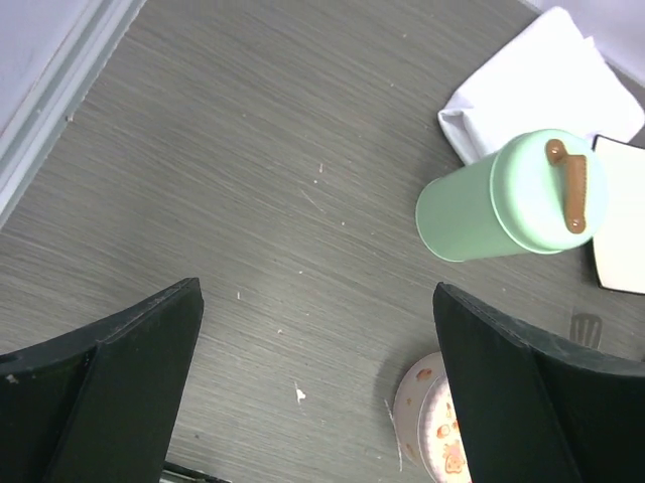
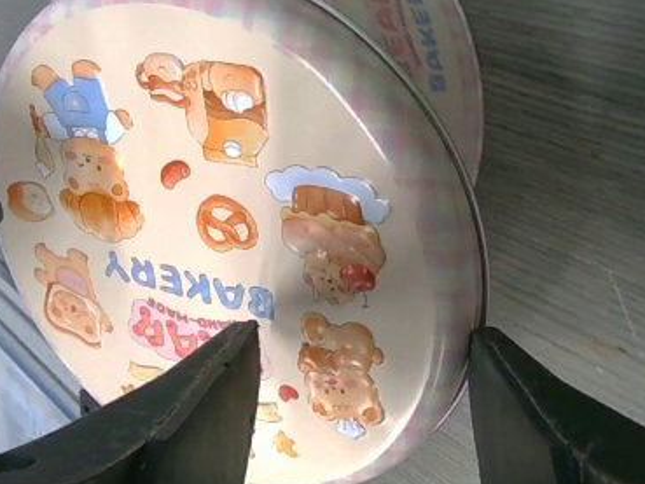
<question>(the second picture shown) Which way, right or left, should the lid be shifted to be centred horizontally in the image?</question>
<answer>Right.</answer>
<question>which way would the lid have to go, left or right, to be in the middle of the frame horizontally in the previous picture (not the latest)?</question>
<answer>Left.</answer>
